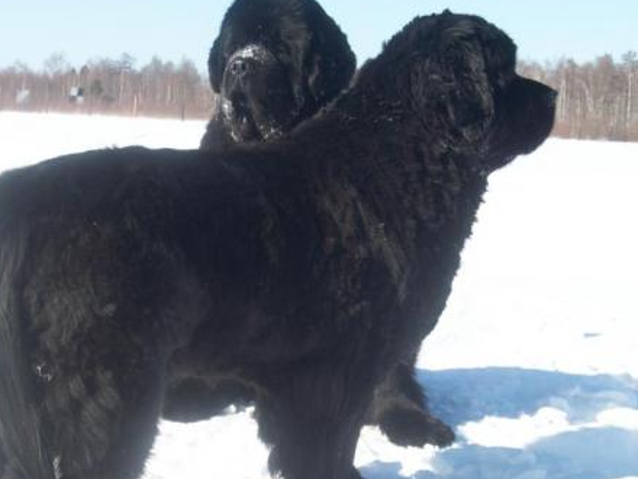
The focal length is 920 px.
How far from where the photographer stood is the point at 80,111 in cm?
5268

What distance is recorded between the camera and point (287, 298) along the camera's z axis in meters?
3.44

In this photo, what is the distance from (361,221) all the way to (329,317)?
0.41m

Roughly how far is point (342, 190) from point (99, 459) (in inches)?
56.1

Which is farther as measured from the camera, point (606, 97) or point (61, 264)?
point (606, 97)

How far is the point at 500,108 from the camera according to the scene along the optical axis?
13.2ft

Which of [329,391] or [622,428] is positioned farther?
[622,428]

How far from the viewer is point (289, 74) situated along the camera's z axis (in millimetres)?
4988

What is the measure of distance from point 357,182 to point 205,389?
4.73 ft

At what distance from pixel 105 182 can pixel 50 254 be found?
344 millimetres

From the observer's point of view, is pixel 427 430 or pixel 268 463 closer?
pixel 268 463

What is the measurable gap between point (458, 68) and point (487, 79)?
131mm

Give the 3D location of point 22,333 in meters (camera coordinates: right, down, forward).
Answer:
(-0.95, 0.30, 2.90)

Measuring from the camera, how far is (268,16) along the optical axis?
200 inches

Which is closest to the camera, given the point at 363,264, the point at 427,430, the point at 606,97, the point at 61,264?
the point at 61,264

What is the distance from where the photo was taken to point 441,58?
390 centimetres

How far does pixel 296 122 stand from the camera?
4985mm

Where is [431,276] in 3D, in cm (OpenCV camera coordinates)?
(46, 15, 380)

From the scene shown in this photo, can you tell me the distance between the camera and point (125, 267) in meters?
2.98

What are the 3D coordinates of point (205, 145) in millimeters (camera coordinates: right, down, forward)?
(-636, -523, 5122)

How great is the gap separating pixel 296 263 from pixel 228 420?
1.90 m

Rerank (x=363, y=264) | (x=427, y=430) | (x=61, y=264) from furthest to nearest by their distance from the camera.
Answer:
(x=427, y=430) > (x=363, y=264) > (x=61, y=264)

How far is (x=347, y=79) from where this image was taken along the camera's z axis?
518cm
